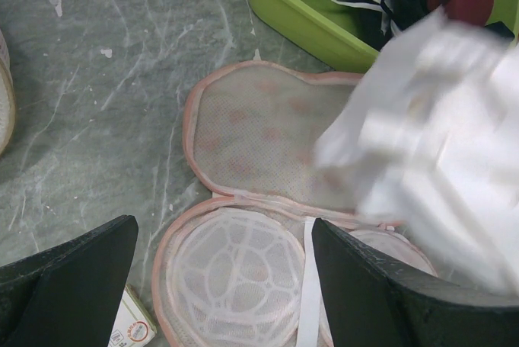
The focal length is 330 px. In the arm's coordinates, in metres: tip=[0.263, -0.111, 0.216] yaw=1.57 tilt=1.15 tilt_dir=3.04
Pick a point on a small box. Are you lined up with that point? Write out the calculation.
Small box: at (134, 328)
Where the gripper would land if it went straight down: (187, 249)
Gap right in the picture ≈ -0.045 m
Gap up in the picture ≈ -0.072 m
Picture right, in the arm's axes = (cos(yaw), sin(yaw)) = (cos(1.57), sin(1.57)) = (0.001, 1.000)
Picture up, in the arm's axes = (-sin(yaw), cos(yaw)) = (-1.000, 0.001)
Move = gap right × picture right + gap up × picture up = -0.045 × (0.001, 1.000) + (-0.072) × (-1.000, 0.001) = (0.072, -0.045) m
New position = tip + move = (0.263, -0.111) + (0.072, -0.045) = (0.335, -0.156) m
Distance to move = √(0.072² + (-0.045)²) = 0.085 m
Lined up (within 0.02 m)? 0.085 ≥ 0.02, so no
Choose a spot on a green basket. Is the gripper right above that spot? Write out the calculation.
Green basket: at (315, 23)
Where the gripper would land if it went straight down: (187, 249)
Gap right in the picture ≈ 0.120 m
Gap up in the picture ≈ 0.237 m
Picture right, in the arm's axes = (cos(yaw), sin(yaw)) = (cos(1.57), sin(1.57)) = (0.001, 1.000)
Picture up, in the arm's axes = (-sin(yaw), cos(yaw)) = (-1.000, 0.001)
Move = gap right × picture right + gap up × picture up = 0.120 × (0.001, 1.000) + 0.237 × (-1.000, 0.001) = (-0.237, 0.120) m
New position = tip + move = (0.263, -0.111) + (-0.237, 0.120) = (0.026, 0.009) m
Distance to move = √((-0.237)² + 0.120²) = 0.266 m
Lined up (within 0.02 m)? 0.266 ≥ 0.02, so no
